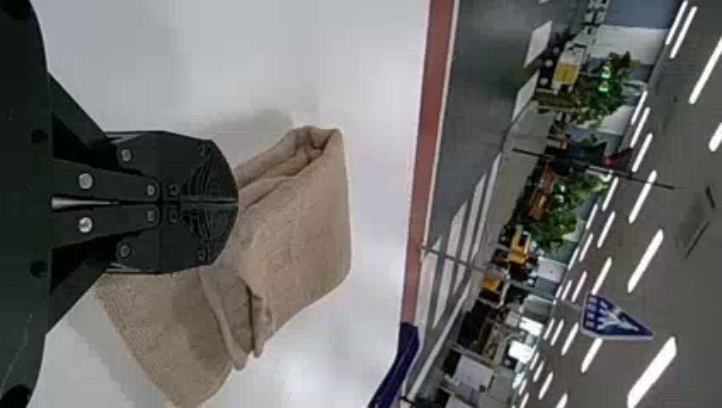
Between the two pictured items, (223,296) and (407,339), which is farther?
(407,339)

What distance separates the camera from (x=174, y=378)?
27.0 centimetres

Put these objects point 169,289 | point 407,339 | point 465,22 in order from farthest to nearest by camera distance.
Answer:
point 465,22, point 407,339, point 169,289

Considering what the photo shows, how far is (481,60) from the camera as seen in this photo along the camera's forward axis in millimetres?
3604

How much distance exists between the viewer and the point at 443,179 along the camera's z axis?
3707 mm

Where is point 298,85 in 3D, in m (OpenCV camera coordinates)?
(-0.056, -0.104, 0.328)

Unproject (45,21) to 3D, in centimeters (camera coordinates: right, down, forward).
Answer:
(-14.6, -8.4, 16.9)

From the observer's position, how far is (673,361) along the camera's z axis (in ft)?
12.943

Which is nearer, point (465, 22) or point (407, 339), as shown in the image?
point (407, 339)

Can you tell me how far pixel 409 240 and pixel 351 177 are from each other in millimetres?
3192

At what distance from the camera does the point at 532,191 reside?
31.437 ft

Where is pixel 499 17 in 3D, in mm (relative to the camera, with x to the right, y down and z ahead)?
(1415, -1891, 3741)

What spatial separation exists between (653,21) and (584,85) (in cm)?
297.7

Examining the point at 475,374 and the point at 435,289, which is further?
the point at 475,374

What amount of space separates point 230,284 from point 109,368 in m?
0.095

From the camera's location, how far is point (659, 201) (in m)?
5.907

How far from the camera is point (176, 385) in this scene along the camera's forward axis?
0.894 feet

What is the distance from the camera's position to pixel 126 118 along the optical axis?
212 mm

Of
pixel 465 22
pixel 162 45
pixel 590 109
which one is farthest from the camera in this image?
pixel 590 109

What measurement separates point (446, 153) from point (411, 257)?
1.068m

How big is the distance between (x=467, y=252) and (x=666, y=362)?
8.767 ft

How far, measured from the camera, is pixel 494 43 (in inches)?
151.64

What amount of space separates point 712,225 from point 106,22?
5627 millimetres
